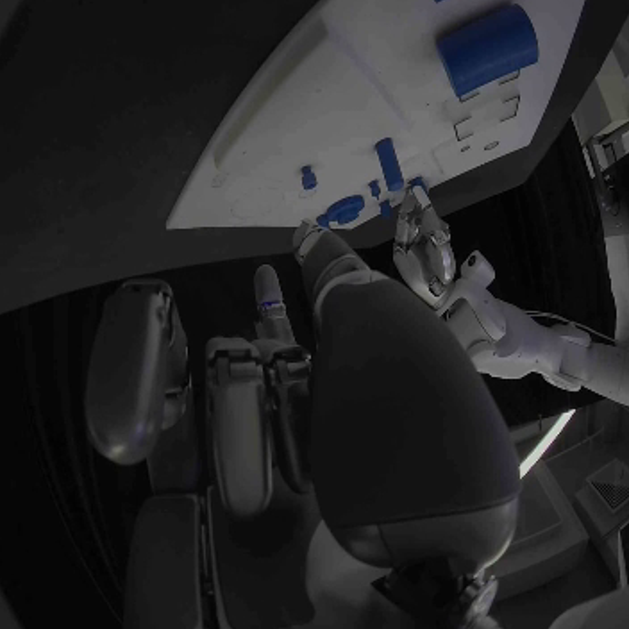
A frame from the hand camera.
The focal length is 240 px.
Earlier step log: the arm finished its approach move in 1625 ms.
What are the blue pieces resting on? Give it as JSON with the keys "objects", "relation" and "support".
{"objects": "blue pieces", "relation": "on", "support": "white surface"}

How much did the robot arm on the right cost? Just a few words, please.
Can't tell from the photo.

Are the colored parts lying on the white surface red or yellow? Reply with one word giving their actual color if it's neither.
Blue

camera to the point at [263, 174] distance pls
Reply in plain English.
It's 19 centimetres away.

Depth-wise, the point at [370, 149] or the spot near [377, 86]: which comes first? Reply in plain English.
That would be the spot near [377, 86].

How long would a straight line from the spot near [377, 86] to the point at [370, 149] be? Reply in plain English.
Around 7 centimetres.

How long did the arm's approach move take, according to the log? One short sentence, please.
The approach move took 1625 ms.

